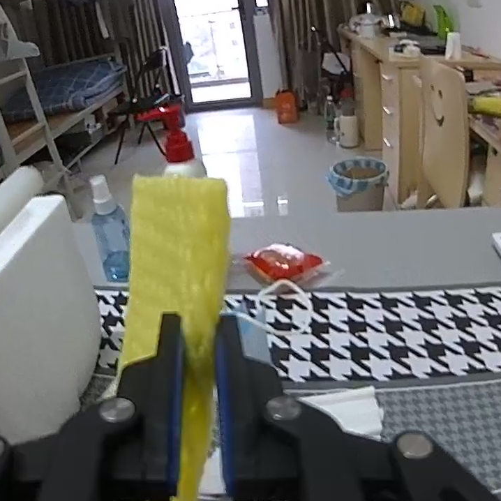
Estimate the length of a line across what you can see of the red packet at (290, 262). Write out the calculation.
Actual size ~ 8.3 cm
Edge pixels: (248, 265), (323, 260)
Size in the image = sqrt((323 - 248)**2 + (265 - 260)**2) = 75 px
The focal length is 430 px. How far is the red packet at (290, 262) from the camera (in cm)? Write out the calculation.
Distance = focal length * actual size / size in the image = 430 * 8.3 / 75 = 47.6 cm
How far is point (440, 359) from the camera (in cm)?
31.9
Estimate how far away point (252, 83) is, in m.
3.88
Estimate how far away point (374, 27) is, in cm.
241.8
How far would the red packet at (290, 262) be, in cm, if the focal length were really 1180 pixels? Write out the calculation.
Distance = focal length * actual size / size in the image = 1180 * 8.3 / 75 = 130.6 cm
